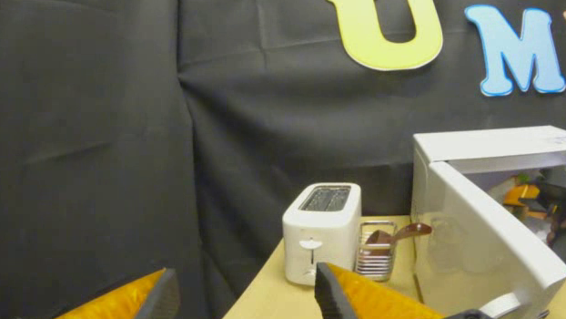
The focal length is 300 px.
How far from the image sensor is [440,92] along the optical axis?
0.740 metres

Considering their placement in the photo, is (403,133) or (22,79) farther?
(403,133)

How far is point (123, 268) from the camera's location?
1.987 feet

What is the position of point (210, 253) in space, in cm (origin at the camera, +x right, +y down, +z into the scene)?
(-25.7, 40.0, 100.4)

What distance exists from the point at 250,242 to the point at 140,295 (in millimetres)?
940

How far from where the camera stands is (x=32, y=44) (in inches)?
15.11

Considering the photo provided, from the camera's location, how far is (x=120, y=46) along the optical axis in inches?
23.95

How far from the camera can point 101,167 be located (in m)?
0.572

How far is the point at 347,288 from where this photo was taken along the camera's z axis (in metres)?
0.118

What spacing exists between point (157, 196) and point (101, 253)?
0.243 metres

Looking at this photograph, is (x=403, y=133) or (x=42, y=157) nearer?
(x=42, y=157)

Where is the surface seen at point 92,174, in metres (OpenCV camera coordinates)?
(-0.421, 0.045, 0.548)

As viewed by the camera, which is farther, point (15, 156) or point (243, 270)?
point (243, 270)

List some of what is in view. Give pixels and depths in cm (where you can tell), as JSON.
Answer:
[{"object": "white toaster", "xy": [321, 232], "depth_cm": 50.8}, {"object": "small wire rack", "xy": [377, 250]}, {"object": "microwave", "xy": [495, 149]}]

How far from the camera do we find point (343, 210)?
0.541 meters

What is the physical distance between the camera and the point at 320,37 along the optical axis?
2.556ft

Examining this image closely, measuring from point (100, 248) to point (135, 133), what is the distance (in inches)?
13.34

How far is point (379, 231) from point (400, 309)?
0.534 meters
